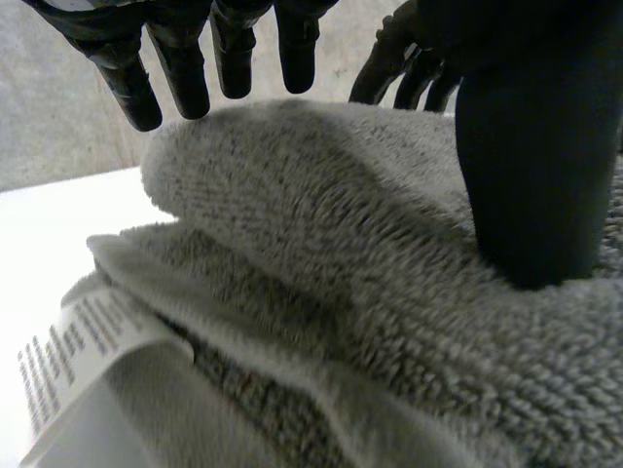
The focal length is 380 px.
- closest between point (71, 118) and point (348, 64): Point (71, 118).
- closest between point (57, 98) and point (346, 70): Point (57, 98).
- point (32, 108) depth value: 51 cm.
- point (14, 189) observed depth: 52 cm.
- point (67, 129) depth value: 53 cm.
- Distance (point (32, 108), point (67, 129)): 4 cm.
